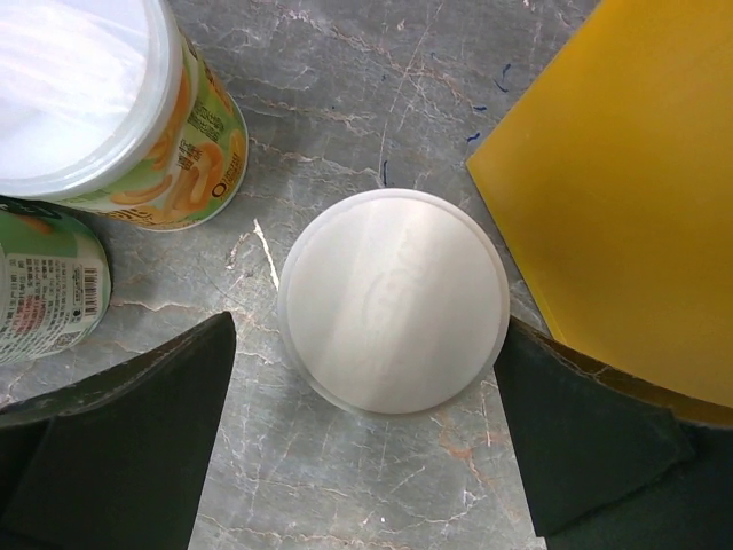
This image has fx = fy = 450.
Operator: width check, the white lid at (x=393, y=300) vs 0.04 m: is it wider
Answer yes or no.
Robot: yes
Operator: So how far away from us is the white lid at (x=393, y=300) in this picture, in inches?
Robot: 5 in
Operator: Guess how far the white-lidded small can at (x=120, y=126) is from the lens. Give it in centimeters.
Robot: 11 cm
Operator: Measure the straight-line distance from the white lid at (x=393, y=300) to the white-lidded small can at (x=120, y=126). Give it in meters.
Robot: 0.08 m
